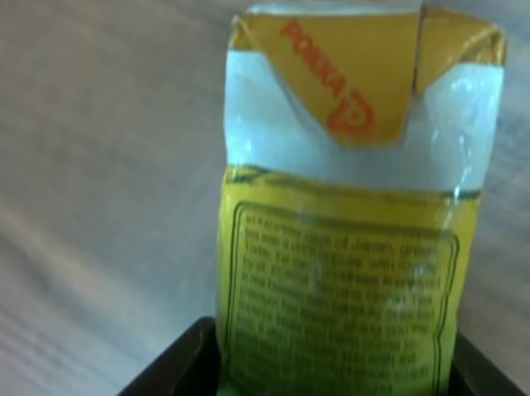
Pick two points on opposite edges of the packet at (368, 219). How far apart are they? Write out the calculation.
Actual size ~ 3.9 cm
Endpoints: (221, 212), (474, 225)
Apparent size = sqrt((474 - 221)**2 + (225 - 212)**2) = 253 px
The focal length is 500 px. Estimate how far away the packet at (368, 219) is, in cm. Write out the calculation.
Distance = focal length * actual size / apparent size = 500 * 3.9 / 253 = 7.7 cm
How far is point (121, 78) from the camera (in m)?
0.12
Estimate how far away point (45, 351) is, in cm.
13.2
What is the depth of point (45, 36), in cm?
12.4
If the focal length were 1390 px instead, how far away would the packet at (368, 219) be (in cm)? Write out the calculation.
Distance = focal length * actual size / apparent size = 1390 * 3.9 / 253 = 21.4 cm
